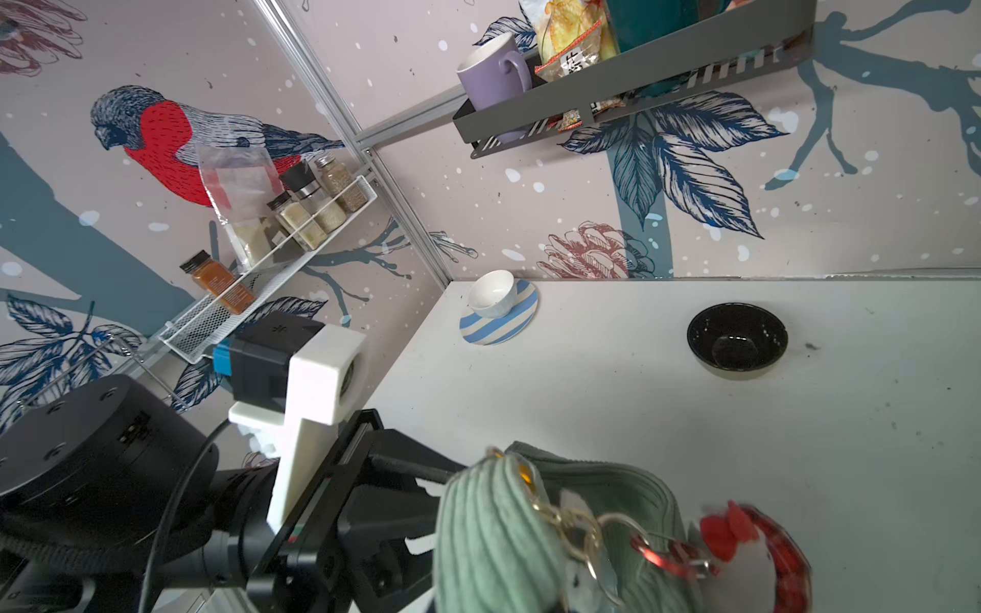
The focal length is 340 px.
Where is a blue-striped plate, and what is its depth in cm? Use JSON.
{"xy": [485, 330], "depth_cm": 79.0}
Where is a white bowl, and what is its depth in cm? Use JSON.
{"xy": [492, 297], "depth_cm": 81.6}
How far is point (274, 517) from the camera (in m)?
0.158
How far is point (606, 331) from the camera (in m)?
0.645
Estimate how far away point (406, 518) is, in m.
0.154
